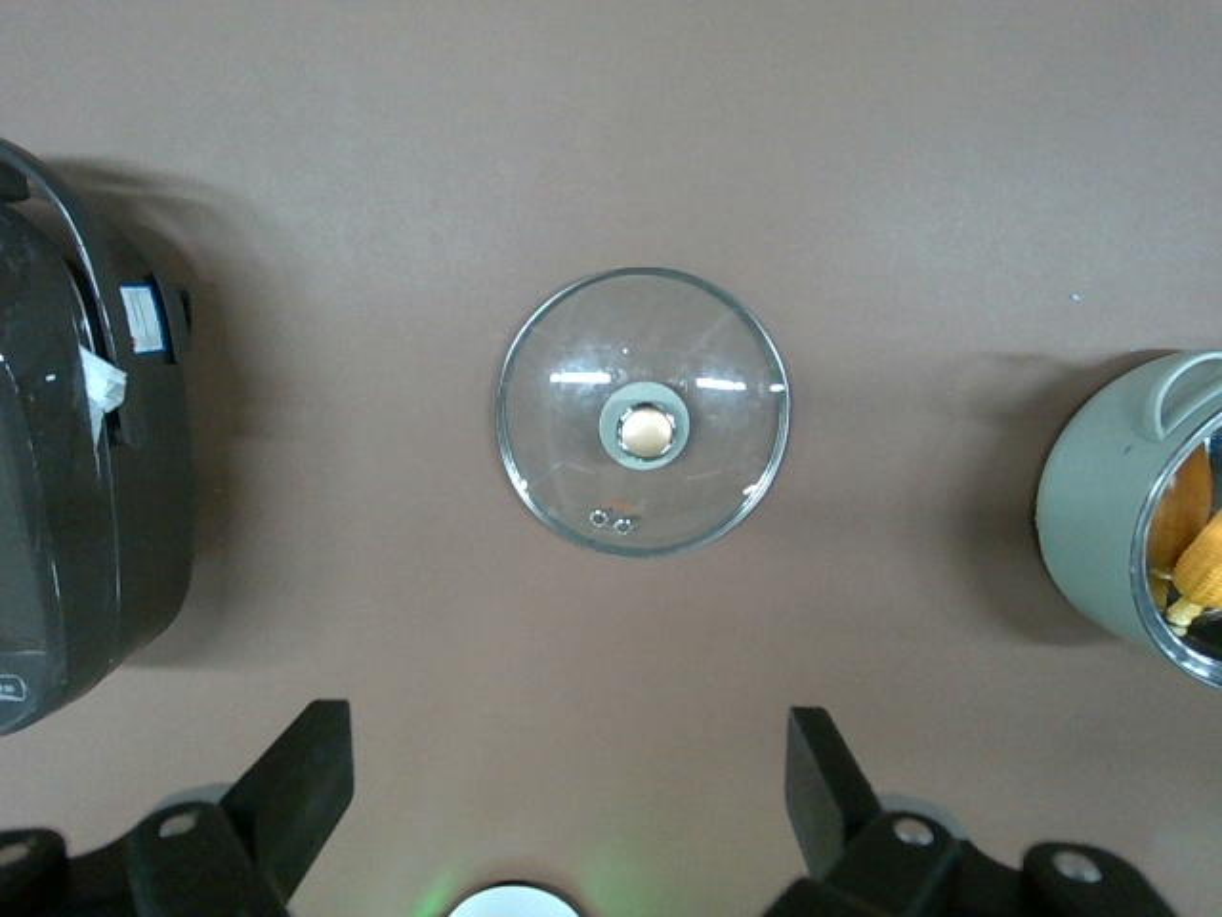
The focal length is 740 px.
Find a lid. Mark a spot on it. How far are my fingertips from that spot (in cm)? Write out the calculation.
Where the fingertips would meet: pixel (570, 746), depth ~ 16.4 cm
Lid: pixel (644, 409), depth ~ 56.0 cm
Ahead = object depth - fingertip depth = 56.0 - 16.4 = 39.6 cm
Right of the fingertips ~ 3.1 cm
Down from the fingertips ~ -10.5 cm
Distance = sqrt(ahead**2 + right**2 + down**2) = sqrt(39.6**2 + 3.1**2 + (-10.5)**2) = 41.1 cm
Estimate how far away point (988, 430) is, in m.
0.625
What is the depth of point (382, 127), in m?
0.560
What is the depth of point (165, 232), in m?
0.572
